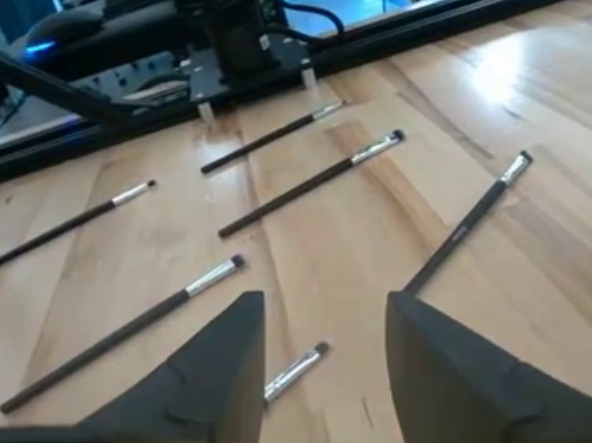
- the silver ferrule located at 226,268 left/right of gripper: Left.
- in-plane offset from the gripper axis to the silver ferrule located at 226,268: 0.039 m left / 0.076 m down.
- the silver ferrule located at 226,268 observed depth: 0.305 m.
